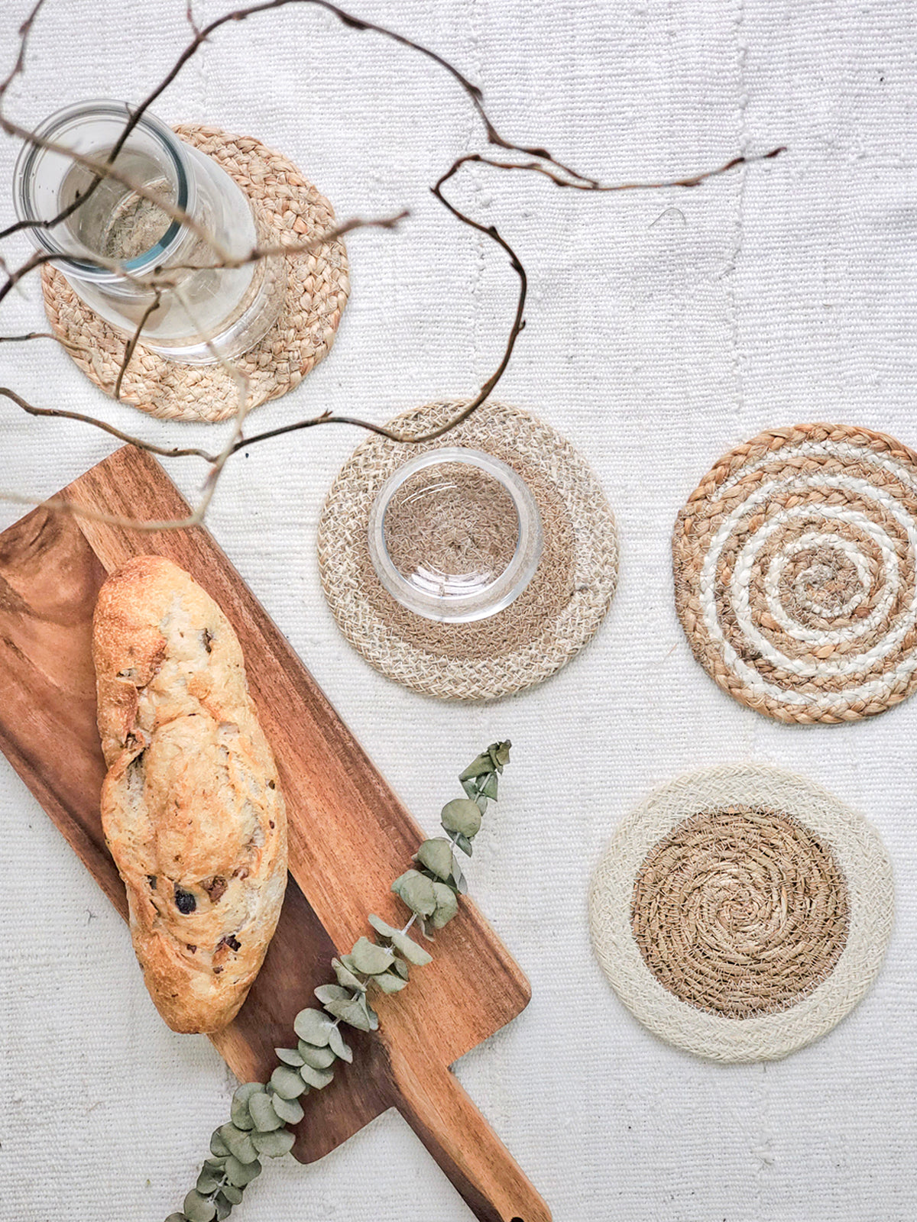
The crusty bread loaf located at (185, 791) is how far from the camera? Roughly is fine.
around 33 inches
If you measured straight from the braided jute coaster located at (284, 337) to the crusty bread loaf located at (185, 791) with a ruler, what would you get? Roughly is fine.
around 11 inches
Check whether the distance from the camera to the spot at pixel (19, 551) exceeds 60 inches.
no
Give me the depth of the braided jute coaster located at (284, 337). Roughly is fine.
around 36 inches
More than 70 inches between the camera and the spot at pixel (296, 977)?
no
